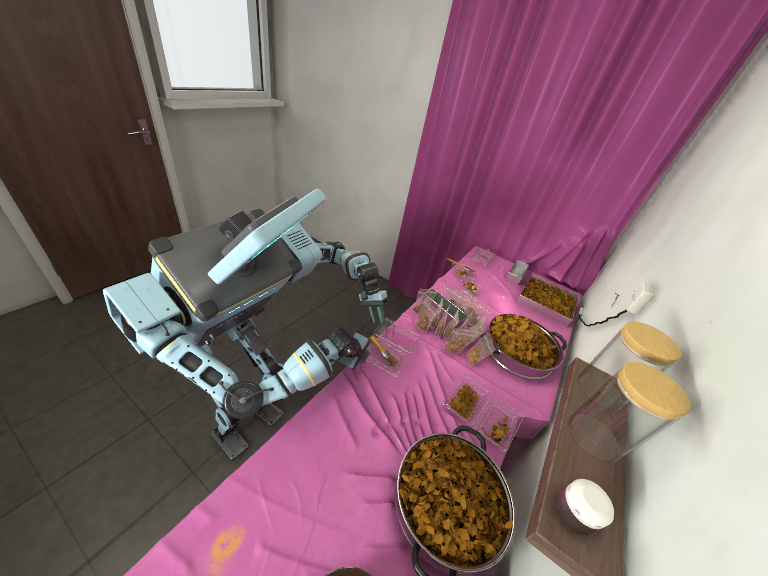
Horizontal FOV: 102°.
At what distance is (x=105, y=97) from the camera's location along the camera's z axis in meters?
1.781

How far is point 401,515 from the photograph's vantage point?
31.44 inches

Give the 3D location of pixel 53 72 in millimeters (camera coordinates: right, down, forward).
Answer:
(-1685, -1099, 1583)

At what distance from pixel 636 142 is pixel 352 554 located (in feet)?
6.437

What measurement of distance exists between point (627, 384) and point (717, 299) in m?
0.308

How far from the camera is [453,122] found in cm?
187.5

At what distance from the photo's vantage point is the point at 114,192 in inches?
79.79

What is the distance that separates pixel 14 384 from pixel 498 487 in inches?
94.17

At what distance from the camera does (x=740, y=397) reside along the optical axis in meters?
0.436

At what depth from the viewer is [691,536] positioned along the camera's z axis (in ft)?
1.284

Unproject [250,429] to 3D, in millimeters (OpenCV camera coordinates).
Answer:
(-714, 756, 1659)

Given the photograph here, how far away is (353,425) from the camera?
3.274 ft

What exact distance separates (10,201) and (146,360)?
108.5cm

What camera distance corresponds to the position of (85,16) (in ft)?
5.188

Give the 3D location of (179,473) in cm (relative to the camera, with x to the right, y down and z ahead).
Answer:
(-95.7, 86.8, 145.3)

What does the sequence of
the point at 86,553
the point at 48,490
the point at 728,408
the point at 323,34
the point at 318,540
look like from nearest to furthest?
the point at 728,408 → the point at 318,540 → the point at 86,553 → the point at 48,490 → the point at 323,34

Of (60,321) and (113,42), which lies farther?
(60,321)

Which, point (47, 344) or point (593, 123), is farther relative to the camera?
point (47, 344)

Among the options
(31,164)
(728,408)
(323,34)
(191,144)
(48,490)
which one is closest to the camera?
(728,408)

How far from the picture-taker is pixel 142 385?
1744 millimetres

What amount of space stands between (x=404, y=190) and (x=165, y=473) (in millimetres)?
2206

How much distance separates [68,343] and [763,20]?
3.599 m
